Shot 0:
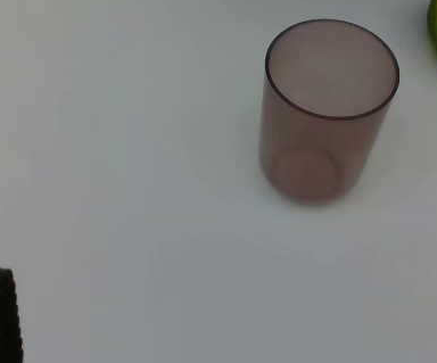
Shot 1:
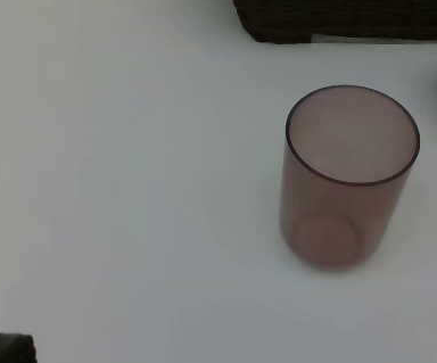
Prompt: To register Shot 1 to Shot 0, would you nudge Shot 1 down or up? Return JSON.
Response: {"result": "up"}

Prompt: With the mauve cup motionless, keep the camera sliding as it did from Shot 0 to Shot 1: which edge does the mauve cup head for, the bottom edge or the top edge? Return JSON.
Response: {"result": "the bottom edge"}

